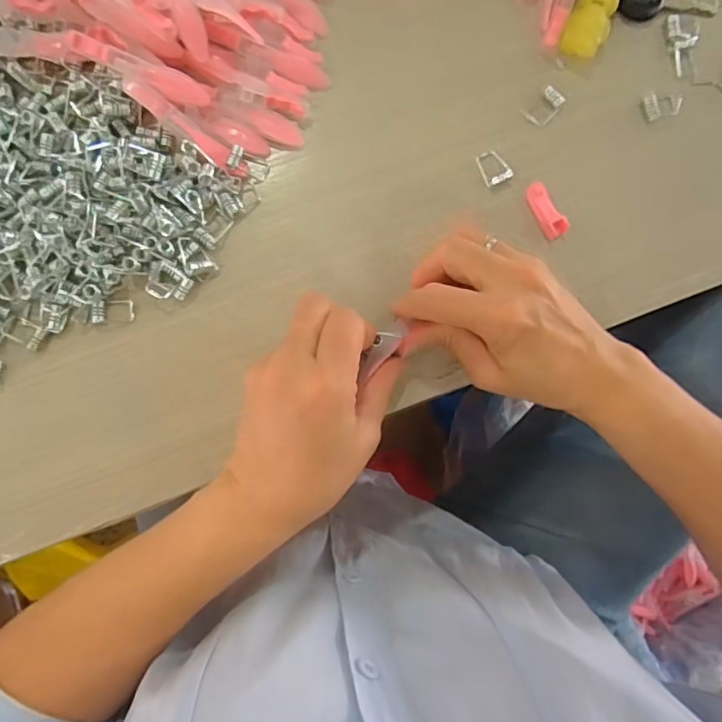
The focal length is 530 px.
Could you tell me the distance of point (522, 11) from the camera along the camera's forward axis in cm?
34.0

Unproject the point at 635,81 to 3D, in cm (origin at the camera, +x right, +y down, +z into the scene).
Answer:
(17.3, -17.6, 34.4)

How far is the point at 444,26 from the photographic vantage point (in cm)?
33.6

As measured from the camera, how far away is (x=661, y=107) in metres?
0.341

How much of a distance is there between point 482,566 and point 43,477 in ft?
0.867

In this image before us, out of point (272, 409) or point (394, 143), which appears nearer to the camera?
point (272, 409)

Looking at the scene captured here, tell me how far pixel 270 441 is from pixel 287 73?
8.68 inches

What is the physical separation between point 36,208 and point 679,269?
1.250ft

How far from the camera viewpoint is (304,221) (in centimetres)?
31.9

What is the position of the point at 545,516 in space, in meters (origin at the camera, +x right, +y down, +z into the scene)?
(0.139, 0.118, 0.398)

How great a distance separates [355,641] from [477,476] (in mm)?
218

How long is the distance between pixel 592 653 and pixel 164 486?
0.763 feet

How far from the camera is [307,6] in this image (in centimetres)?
32.6

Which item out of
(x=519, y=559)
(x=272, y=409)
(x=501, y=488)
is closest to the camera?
(x=272, y=409)

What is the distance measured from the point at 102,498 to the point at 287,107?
253mm

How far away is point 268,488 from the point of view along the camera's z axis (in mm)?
249

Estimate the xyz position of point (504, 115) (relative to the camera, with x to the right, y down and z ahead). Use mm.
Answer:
(88, -151, 334)

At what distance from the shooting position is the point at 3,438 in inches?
11.58

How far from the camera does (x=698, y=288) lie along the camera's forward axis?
1.116 ft

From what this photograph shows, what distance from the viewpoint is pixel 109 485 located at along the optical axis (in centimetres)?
29.9

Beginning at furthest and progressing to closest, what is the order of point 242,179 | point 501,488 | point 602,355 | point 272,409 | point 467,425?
point 467,425
point 501,488
point 242,179
point 602,355
point 272,409

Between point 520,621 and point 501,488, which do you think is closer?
point 520,621

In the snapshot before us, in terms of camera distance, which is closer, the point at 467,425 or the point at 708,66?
the point at 708,66
